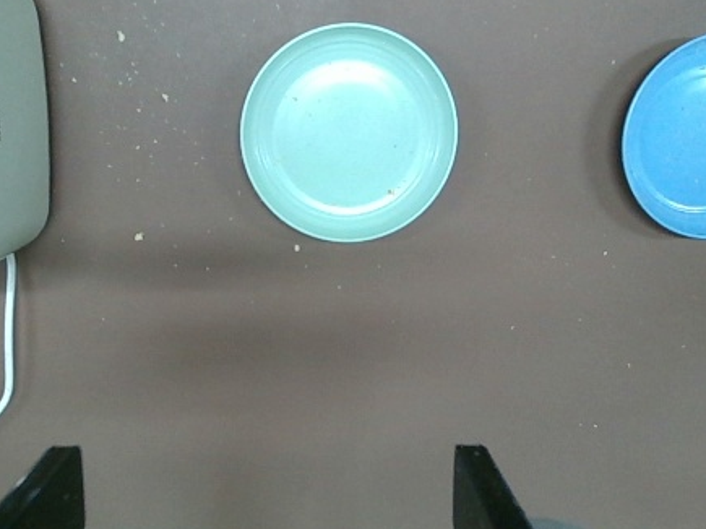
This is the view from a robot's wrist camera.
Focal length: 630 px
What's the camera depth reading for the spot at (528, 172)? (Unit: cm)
Approx. 62.2 cm.
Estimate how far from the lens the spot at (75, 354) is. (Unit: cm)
Approx. 61.1 cm.
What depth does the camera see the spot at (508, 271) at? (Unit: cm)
Approx. 64.6 cm.
